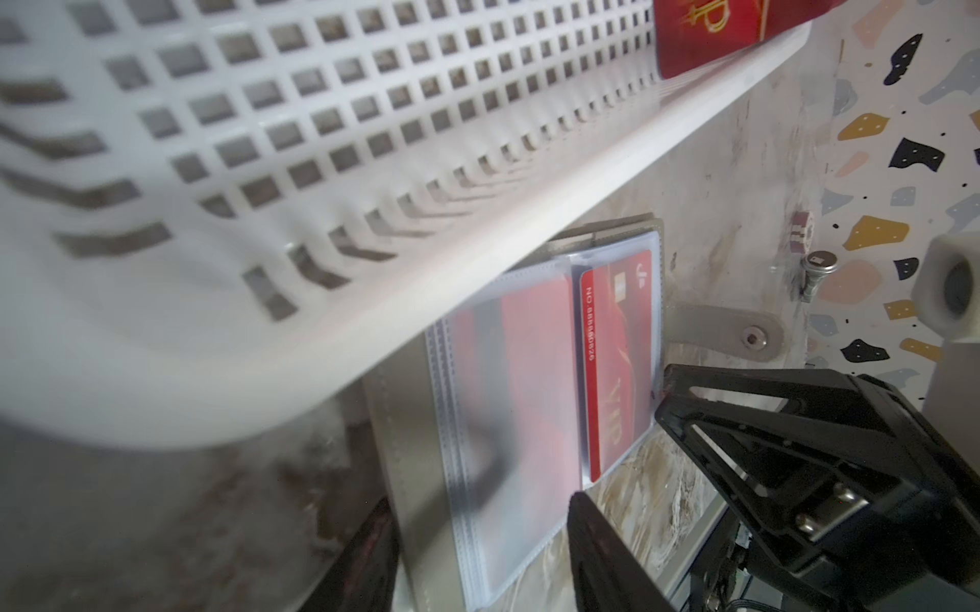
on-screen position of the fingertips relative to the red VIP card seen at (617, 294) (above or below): below
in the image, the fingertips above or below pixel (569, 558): above
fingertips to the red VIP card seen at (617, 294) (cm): right: 6, then up: 3, then forward: 7
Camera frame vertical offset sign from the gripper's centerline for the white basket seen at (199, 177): up
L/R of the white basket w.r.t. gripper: left
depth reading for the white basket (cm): 6
